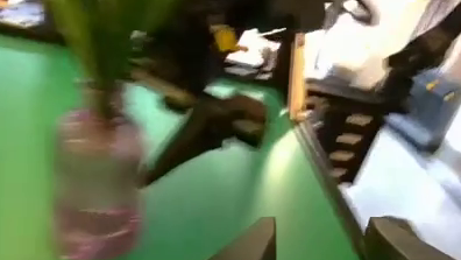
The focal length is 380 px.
**How far in front of the end effector tip, along its axis, is the pink vase near column 99, row 142 in centimeters?**
11.6

**Tell me whether the pink vase near column 99, row 142 is left or right of the end effector.**
left

